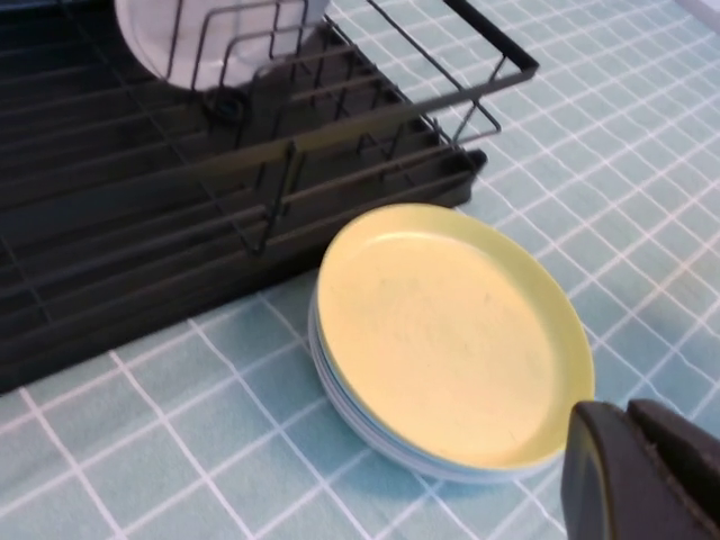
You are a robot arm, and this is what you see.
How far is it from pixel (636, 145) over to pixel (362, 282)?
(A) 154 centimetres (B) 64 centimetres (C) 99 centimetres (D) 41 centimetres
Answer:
D
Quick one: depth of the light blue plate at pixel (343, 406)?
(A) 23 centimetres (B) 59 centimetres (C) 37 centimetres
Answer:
C
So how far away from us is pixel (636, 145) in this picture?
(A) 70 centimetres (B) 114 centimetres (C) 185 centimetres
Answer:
A
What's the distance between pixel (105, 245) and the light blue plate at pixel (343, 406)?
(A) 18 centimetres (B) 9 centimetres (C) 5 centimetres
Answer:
A
